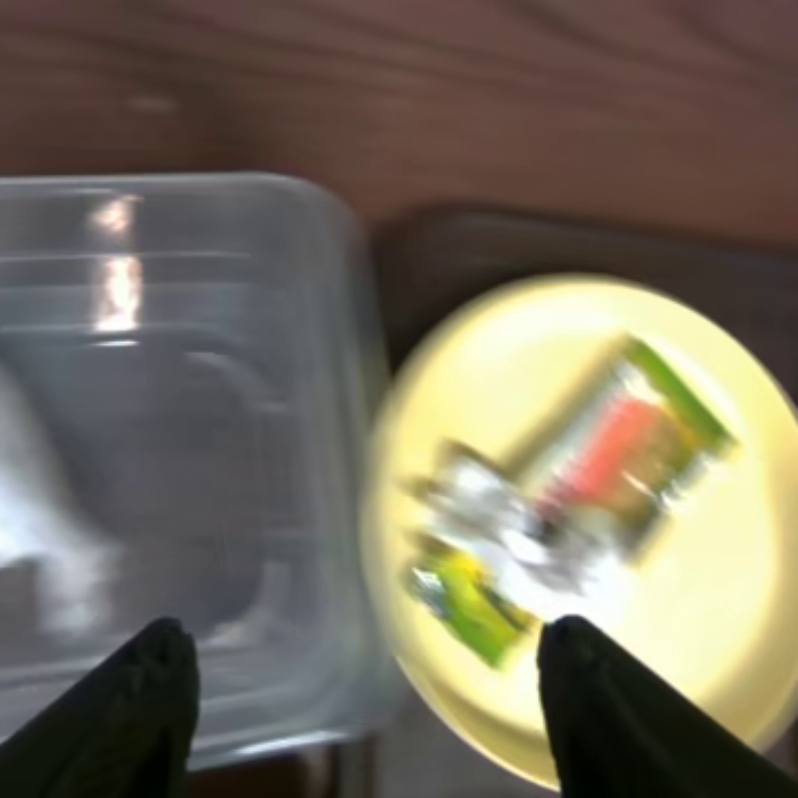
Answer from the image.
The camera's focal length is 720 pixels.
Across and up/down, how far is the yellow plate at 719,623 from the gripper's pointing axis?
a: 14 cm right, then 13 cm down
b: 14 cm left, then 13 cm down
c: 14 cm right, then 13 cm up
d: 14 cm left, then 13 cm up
a
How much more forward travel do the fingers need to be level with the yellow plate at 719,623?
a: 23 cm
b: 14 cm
b
